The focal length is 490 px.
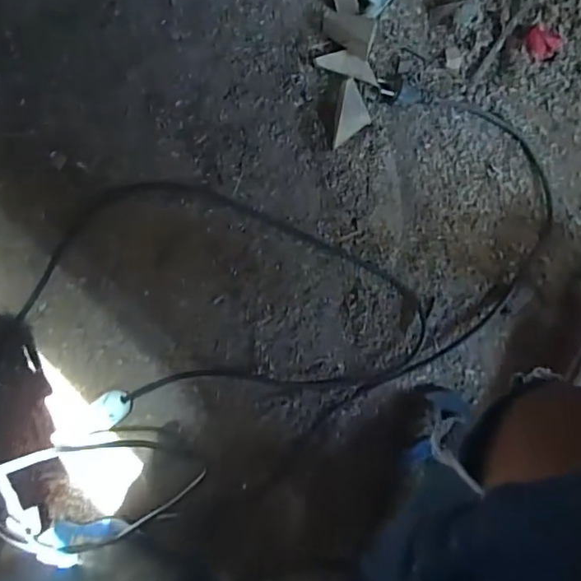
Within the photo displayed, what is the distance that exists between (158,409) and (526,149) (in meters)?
0.511

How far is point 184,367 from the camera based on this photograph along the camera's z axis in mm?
595

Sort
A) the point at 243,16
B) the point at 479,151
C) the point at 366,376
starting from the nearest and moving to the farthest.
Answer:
the point at 243,16 → the point at 479,151 → the point at 366,376

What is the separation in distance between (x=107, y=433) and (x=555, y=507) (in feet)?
1.618

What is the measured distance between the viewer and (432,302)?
59.5 centimetres

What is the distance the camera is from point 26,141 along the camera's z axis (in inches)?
20.18

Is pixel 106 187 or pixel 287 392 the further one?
pixel 287 392

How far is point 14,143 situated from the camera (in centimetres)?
51.4

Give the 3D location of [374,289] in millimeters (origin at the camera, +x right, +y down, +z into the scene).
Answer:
(92, -7, 587)

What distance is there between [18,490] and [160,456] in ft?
0.599

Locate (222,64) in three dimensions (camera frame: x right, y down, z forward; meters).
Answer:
(-0.076, -0.252, 0.509)

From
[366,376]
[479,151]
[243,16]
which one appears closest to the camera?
[243,16]

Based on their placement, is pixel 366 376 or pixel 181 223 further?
pixel 366 376

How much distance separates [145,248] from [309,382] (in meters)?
0.245

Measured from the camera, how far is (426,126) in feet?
1.779

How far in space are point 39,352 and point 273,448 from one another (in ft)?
0.972

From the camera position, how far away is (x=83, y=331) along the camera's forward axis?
576mm

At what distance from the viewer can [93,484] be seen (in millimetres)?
745

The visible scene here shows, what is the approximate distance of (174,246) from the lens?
0.557m

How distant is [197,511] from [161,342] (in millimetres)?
196

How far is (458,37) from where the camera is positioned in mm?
505

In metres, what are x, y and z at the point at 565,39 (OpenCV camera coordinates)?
(0.286, -0.266, 0.510)

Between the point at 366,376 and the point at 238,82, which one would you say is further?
the point at 366,376
